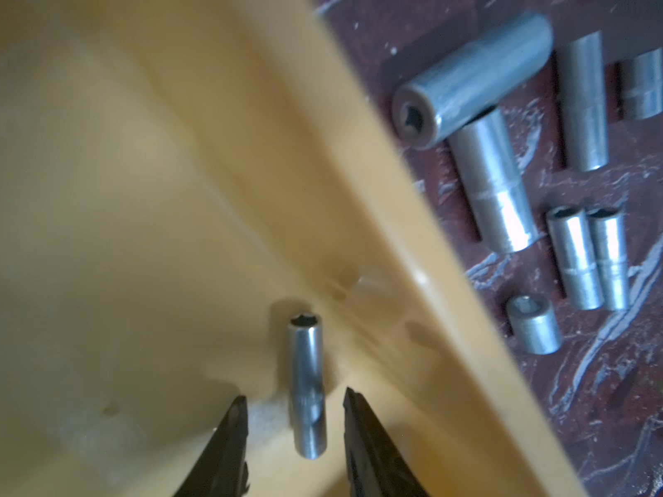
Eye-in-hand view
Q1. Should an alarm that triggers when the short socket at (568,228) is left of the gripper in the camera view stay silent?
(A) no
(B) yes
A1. B

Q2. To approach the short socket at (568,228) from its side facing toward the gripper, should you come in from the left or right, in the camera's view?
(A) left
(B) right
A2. A

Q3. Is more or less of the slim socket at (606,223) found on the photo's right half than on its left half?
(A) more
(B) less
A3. A

